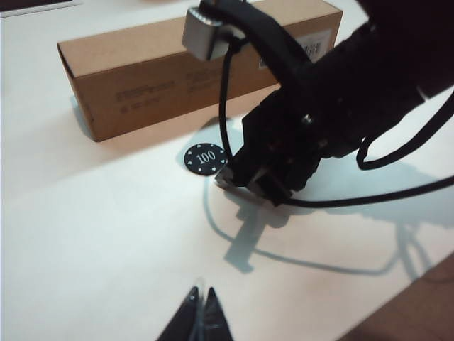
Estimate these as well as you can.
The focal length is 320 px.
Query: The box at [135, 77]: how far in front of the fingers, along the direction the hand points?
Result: ~21.9 centimeters.
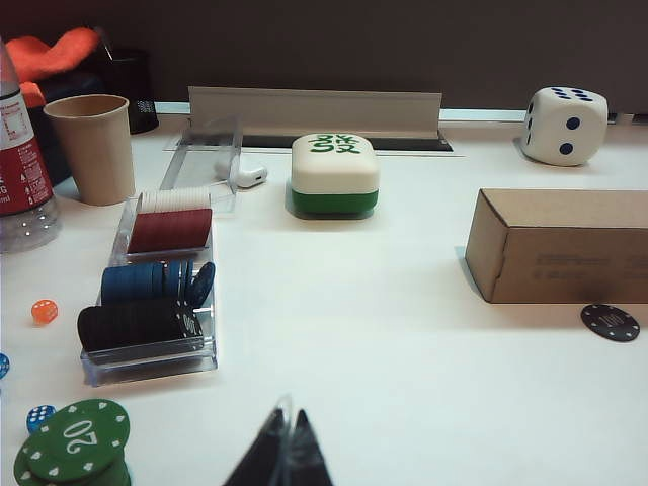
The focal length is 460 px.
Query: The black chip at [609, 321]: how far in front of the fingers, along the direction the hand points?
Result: ~20.6 centimeters.
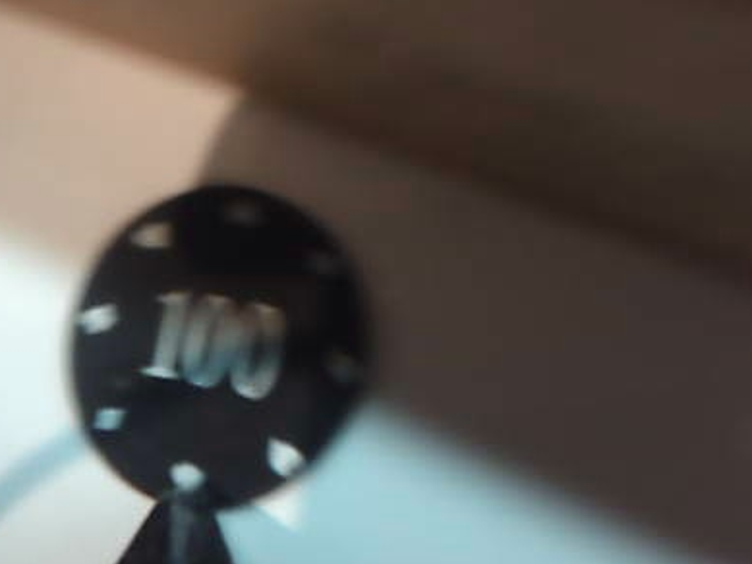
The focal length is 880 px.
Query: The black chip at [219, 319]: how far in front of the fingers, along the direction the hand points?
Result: ~1.4 centimeters.
